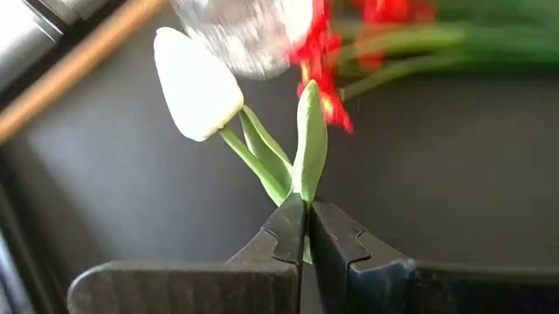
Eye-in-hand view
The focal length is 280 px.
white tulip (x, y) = (x=196, y=83)
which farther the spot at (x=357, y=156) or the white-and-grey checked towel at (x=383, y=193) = not visible
